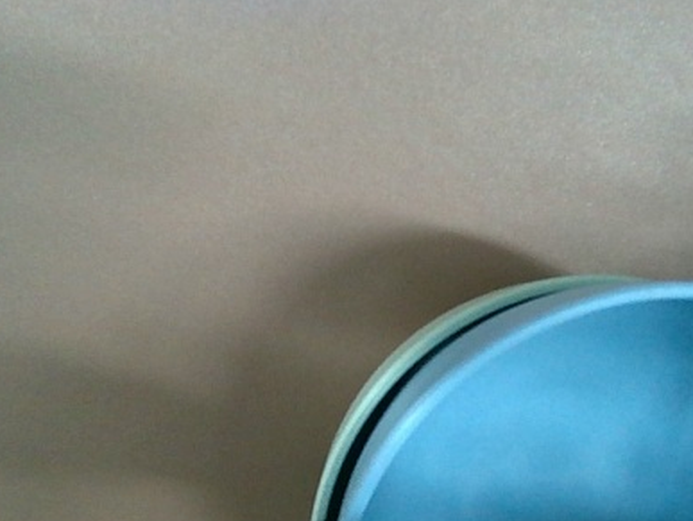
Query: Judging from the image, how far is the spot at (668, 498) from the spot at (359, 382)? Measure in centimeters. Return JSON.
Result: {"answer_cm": 9.3}
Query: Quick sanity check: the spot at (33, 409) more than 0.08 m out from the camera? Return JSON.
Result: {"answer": true}
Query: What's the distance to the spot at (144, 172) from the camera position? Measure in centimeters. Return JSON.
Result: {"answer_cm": 19.5}
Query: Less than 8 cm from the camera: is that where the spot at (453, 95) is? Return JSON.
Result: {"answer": false}
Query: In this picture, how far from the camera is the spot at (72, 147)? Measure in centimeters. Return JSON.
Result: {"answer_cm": 19.2}
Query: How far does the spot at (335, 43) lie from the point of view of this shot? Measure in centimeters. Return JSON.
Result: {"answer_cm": 19.0}
